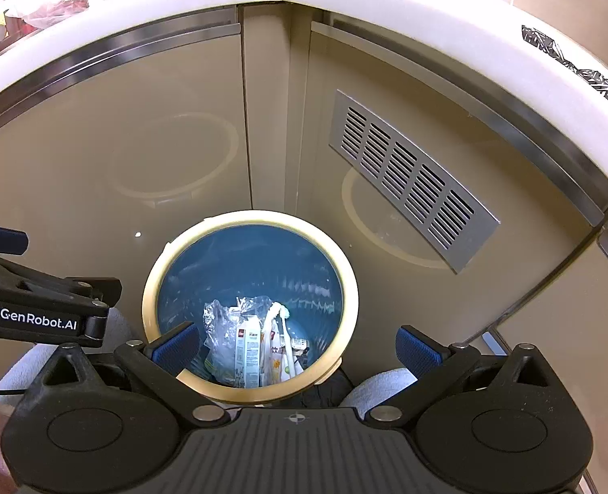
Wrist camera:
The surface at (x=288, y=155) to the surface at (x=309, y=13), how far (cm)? 25.0
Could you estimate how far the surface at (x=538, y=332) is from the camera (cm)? 20.3
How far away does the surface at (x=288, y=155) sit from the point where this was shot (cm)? 49.4
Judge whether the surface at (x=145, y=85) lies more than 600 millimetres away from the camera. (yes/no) no
